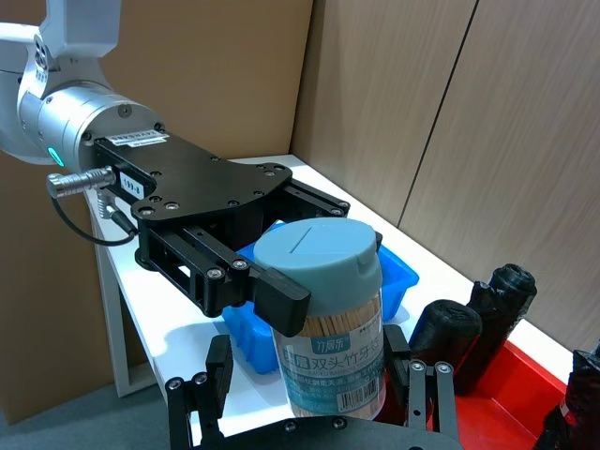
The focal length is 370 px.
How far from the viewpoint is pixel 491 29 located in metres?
0.52

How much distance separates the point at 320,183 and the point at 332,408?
0.72 m

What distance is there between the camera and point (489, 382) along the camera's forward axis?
415mm

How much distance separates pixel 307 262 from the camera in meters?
0.13

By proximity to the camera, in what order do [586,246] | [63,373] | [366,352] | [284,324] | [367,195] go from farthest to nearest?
1. [63,373]
2. [367,195]
3. [586,246]
4. [366,352]
5. [284,324]

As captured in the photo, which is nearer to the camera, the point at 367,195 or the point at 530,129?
the point at 530,129

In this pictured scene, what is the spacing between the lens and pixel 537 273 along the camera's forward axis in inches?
20.91

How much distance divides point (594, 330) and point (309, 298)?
54.3cm

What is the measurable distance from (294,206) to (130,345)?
911mm

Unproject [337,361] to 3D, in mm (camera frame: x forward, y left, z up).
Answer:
(139, -15, -51)

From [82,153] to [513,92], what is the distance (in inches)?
21.57

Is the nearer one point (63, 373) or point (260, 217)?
point (260, 217)

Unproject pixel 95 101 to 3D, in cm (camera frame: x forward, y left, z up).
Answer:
(20.3, 11.3, 6.9)

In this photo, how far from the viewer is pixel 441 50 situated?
1.931ft

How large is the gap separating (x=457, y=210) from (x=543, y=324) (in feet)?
0.69

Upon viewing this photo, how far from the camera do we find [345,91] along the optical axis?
774mm

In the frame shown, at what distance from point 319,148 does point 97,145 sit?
71.6cm

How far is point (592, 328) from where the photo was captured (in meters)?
0.49

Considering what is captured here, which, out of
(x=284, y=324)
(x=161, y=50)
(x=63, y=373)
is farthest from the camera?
(x=63, y=373)

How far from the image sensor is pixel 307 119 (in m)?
0.89

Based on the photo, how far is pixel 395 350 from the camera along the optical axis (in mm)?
148

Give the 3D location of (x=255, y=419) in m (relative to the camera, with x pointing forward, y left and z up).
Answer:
(0.351, 0.041, -0.186)

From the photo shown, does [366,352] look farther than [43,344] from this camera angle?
No
